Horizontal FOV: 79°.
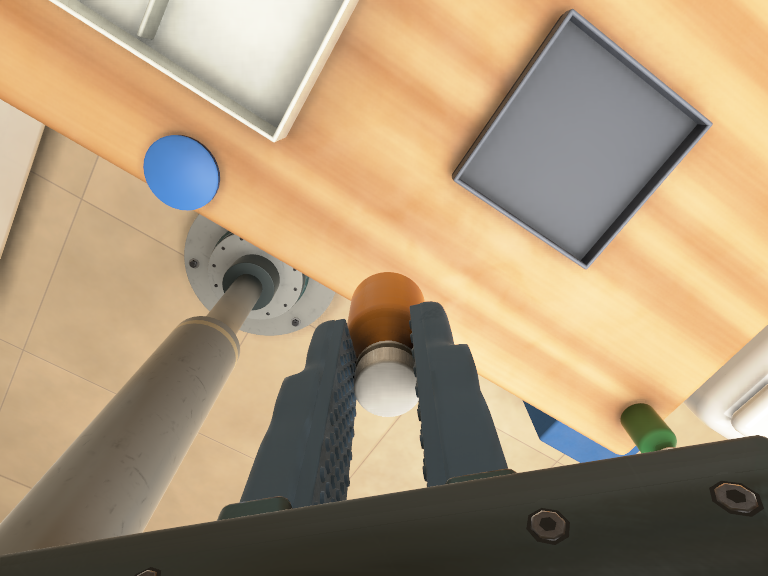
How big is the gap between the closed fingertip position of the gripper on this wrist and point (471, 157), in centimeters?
19.6

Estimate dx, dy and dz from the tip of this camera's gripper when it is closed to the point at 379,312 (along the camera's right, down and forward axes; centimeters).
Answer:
(-0.1, -0.8, 0.1)

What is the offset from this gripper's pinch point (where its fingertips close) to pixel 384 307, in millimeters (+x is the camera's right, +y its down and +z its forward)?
(0, -10, 2)

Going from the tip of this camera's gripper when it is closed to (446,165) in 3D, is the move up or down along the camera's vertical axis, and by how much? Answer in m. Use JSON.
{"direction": "up", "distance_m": 0.102}

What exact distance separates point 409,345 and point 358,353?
0.056 ft

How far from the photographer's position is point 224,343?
2.431ft

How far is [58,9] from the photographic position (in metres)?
0.29

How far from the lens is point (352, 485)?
4.849 feet

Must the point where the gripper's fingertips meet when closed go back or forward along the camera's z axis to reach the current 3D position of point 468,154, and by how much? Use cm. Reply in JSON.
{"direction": "forward", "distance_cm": 16.2}

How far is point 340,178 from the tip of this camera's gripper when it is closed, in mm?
206

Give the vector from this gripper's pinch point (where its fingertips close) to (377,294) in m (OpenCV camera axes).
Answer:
(-0.002, -0.014, 0.012)

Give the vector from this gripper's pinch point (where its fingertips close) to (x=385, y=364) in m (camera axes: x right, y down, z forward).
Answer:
(0.000, 0.006, -0.019)

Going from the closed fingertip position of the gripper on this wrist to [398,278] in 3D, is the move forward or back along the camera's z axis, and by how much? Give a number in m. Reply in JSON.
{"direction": "forward", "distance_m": 0.026}

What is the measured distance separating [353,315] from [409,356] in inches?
1.21

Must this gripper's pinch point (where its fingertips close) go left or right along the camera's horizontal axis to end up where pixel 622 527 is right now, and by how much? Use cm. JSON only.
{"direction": "right", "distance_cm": 2.7}

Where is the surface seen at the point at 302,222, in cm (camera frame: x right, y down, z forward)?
(-6.0, -4.8, 34.5)

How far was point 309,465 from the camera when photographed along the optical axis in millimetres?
91

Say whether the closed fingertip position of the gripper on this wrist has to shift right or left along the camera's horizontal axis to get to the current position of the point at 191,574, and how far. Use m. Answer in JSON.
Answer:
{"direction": "left", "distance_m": 0.024}

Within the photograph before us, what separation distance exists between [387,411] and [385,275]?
0.191ft

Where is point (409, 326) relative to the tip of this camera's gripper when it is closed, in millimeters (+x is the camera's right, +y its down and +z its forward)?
(8, -4, 1)
